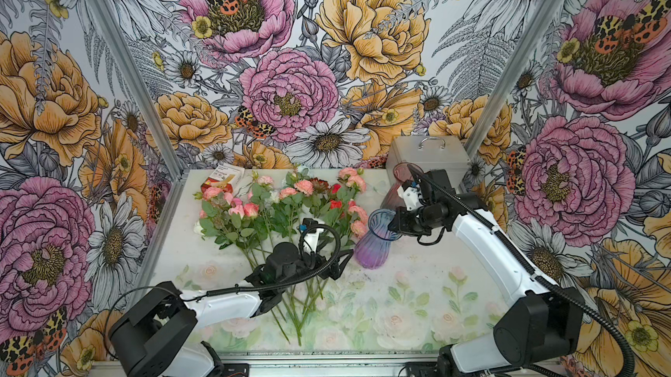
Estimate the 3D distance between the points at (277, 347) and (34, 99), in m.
0.805
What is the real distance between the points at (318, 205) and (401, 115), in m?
0.446
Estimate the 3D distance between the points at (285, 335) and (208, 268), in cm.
32.9
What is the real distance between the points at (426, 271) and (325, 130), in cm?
61.3
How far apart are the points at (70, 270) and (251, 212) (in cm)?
52.0
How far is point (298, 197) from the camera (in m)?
1.076
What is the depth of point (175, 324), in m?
0.439
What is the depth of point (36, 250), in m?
0.618
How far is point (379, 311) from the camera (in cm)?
87.0
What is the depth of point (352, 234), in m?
1.010
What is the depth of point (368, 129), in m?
1.123
